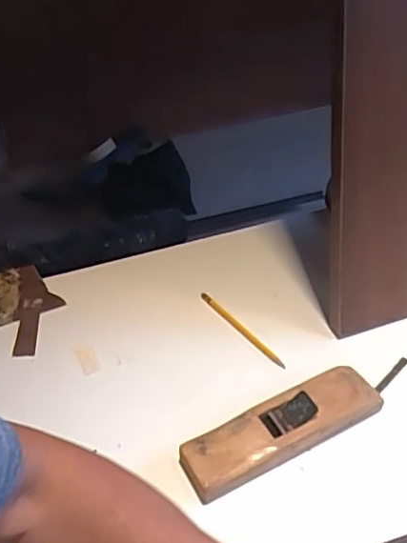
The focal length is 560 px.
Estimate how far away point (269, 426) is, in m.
0.605
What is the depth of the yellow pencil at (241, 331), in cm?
75.2
